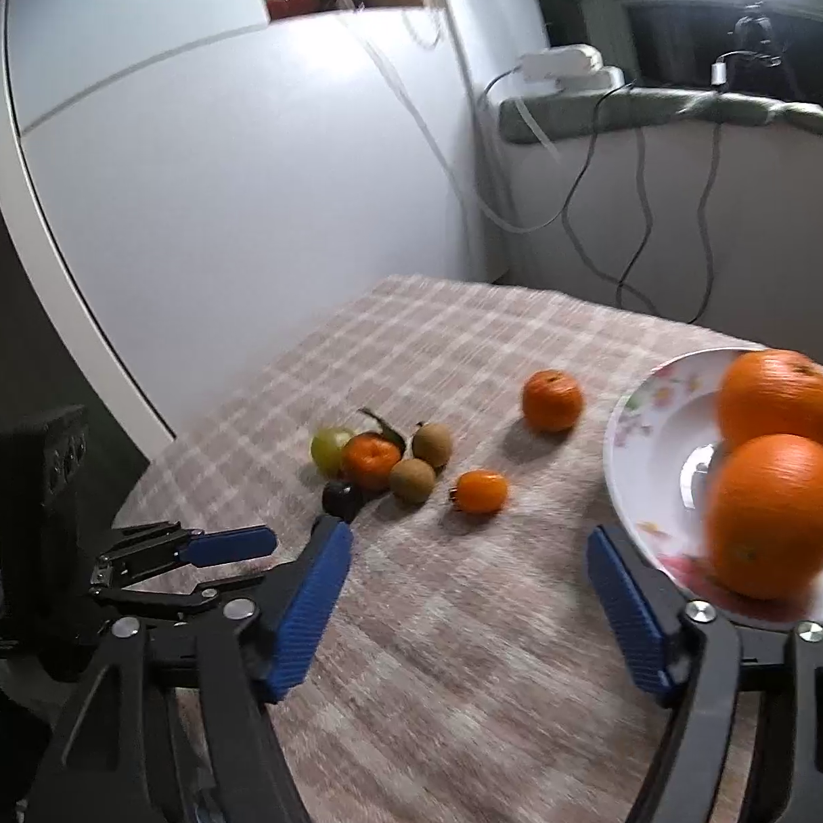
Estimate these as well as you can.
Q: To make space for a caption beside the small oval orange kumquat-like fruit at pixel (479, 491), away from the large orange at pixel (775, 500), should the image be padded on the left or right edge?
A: left
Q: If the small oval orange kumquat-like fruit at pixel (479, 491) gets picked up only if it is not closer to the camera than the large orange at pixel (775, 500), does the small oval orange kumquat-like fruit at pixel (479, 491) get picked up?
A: yes
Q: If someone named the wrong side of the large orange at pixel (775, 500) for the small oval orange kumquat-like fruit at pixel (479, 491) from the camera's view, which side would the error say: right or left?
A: right
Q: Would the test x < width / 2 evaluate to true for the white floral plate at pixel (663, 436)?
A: no
